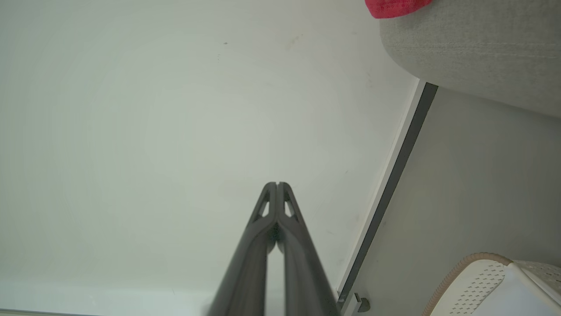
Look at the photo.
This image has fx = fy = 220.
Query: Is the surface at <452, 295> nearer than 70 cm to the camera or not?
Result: yes
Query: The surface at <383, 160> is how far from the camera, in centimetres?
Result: The camera is 69.6 cm from the surface at <383, 160>.
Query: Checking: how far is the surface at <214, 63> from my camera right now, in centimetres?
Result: Depth: 53.1 cm.
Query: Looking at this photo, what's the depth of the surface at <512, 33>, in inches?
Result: About 5.6 in from the camera.
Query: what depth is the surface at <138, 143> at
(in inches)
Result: I'd say 24.5 in.
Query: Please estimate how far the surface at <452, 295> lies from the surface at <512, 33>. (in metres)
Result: It comes to 0.448 m.
